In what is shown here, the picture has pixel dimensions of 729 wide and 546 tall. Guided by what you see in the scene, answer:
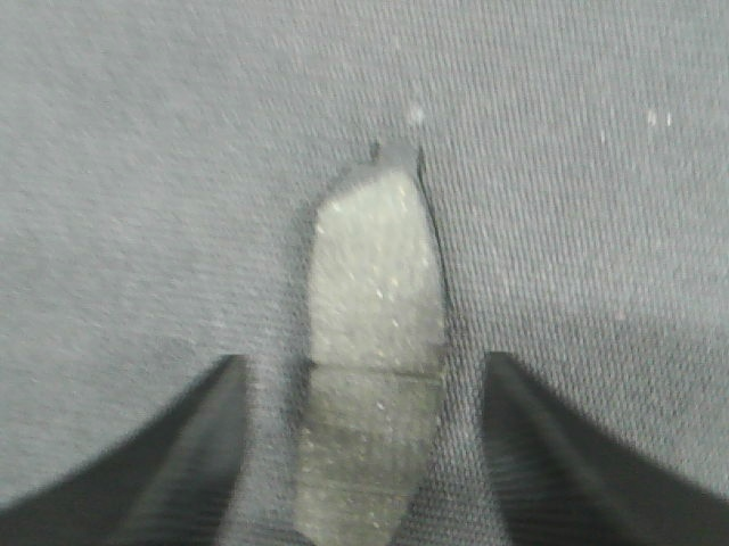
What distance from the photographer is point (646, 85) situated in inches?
5.76

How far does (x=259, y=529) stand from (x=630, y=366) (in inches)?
4.61

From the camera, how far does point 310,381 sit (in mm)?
151

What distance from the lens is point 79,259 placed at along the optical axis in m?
0.166

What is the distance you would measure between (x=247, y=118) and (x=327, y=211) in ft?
0.120

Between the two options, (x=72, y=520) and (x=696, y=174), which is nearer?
(x=72, y=520)

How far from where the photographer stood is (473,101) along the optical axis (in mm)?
150

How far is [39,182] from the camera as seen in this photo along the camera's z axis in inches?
6.46

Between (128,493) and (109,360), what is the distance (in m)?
0.109

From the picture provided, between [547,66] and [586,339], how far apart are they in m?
0.074

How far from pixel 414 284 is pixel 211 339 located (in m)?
0.064

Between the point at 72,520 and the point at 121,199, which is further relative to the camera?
the point at 121,199

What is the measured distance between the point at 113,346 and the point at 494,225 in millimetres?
116

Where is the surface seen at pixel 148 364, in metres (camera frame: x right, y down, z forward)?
(-0.064, 0.033, 0.167)

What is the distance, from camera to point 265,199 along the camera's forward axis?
0.520ft

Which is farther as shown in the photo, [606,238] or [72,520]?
[606,238]

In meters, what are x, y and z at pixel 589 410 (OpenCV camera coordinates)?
(0.061, 0.043, 0.156)

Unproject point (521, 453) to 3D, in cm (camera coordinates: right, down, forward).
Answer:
(2.5, 3.3, 9.3)

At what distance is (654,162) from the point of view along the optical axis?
14.8cm

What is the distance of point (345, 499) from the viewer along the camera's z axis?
150 mm

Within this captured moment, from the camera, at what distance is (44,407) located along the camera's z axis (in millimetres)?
172
